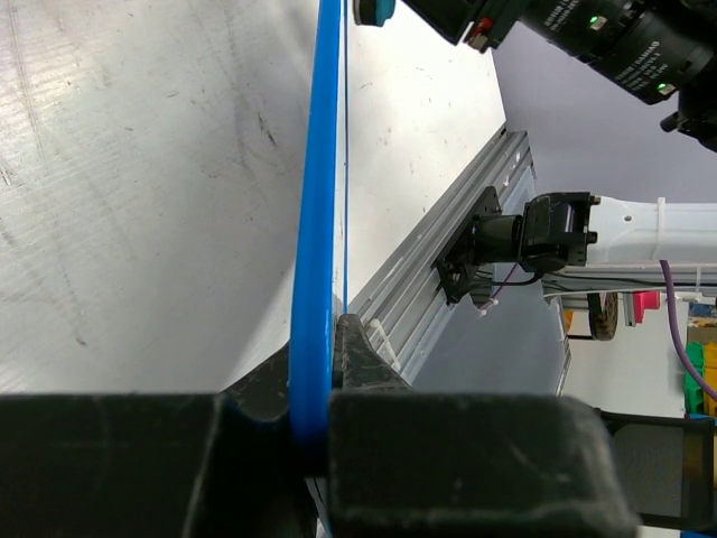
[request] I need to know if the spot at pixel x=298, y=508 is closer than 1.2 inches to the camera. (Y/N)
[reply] N
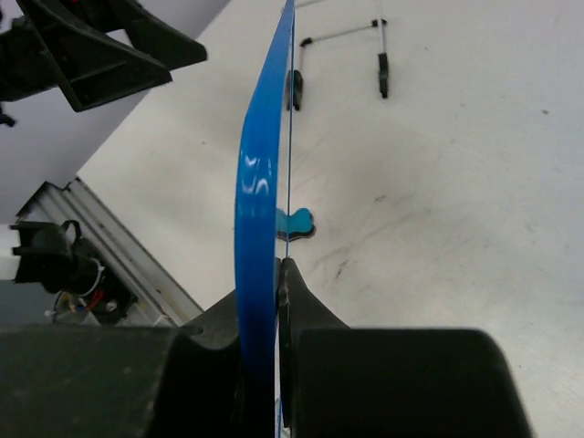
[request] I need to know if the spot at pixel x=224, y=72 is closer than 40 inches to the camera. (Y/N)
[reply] Y
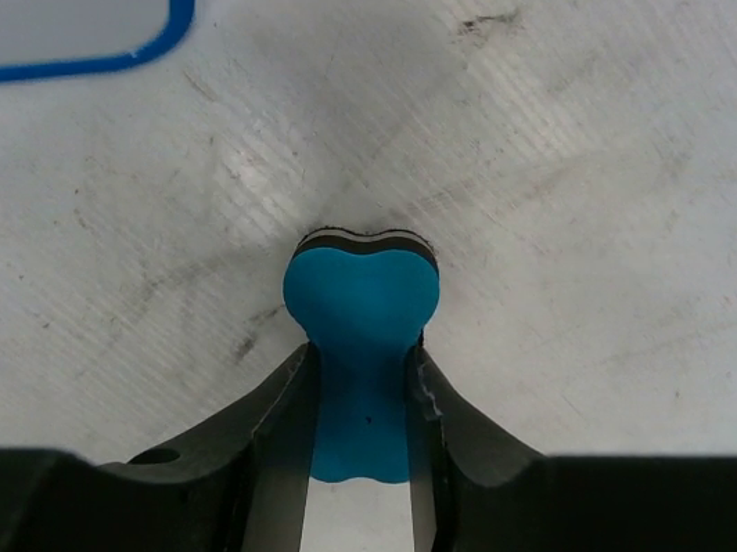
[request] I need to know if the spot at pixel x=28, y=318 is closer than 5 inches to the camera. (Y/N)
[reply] N
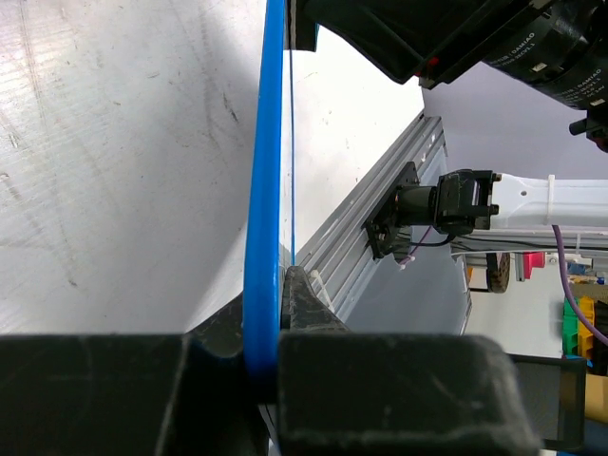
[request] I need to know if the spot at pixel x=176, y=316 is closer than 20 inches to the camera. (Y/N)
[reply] Y
